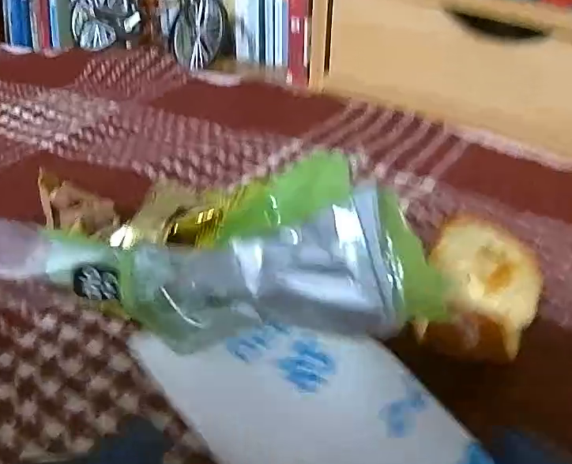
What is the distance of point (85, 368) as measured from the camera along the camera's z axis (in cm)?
18.0

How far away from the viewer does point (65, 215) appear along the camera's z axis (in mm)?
238

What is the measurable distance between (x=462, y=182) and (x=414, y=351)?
0.124m

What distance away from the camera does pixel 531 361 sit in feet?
0.608

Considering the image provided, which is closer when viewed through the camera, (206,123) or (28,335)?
(28,335)

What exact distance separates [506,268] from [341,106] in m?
0.207

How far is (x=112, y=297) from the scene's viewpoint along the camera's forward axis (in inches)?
7.19

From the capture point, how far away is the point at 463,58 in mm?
353

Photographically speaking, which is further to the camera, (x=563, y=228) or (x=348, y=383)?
(x=563, y=228)

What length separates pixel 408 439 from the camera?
0.149 metres

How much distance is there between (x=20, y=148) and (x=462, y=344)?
261mm

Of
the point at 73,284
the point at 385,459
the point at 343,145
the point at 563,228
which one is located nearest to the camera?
the point at 385,459

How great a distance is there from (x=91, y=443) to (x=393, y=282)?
9.9 centimetres

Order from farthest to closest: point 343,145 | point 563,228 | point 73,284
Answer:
1. point 343,145
2. point 563,228
3. point 73,284

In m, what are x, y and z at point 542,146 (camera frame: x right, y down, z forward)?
(0.152, -0.054, 0.328)

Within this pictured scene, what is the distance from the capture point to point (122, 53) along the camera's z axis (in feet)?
1.452

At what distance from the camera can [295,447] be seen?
150mm

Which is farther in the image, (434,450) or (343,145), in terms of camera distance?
(343,145)

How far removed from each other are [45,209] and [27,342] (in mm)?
71

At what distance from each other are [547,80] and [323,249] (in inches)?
10.45

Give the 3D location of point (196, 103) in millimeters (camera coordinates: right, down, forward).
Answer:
(-57, -81, 362)

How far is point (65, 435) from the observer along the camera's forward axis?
0.160m

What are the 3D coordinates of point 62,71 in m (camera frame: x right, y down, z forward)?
(-0.172, -0.126, 0.421)
